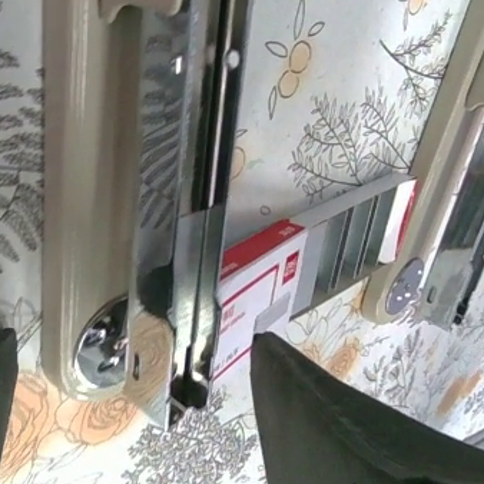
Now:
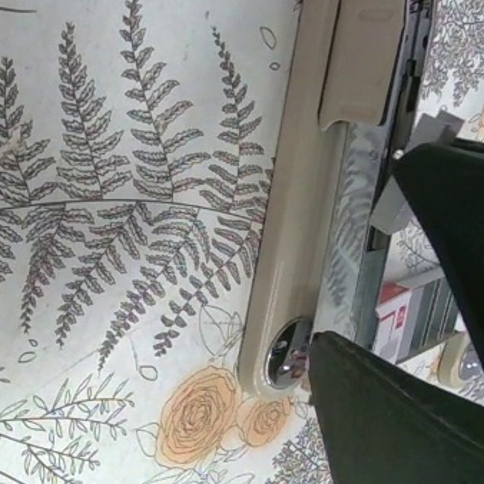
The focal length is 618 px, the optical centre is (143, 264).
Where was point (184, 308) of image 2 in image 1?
out of view
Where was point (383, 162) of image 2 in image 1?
[204, 74]
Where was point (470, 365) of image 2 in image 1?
[401, 297]
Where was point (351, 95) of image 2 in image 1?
out of view
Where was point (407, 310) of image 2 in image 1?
[301, 255]
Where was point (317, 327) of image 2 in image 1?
[141, 313]
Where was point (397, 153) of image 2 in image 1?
[221, 60]
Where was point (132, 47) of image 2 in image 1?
out of view
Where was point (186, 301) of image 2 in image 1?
out of view
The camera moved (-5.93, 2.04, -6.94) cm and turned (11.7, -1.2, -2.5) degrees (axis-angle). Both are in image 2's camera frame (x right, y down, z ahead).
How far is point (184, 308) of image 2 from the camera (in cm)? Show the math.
In image 1: out of view, so can't triangulate
Estimated depth ~ 19.7 cm
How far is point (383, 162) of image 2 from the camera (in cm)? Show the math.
In image 1: (204, 74)
Lens distortion: small
Without the rotation = (204, 74) rotated by (-11.7, 1.2, 2.5) degrees = (220, 208)
Shift in x = 220 - 383 = -163 px
Pixels from centre = 220 - 143 = 77 px
Depth = (focal length * move right - pixels from centre * move ahead) / shift = (618 * (-5.93) - 77 * (-6.94)) / (-163) = (-3664.74 - (-534.38)) / (-163) = -3130.36 / (-163) = 19.2 cm
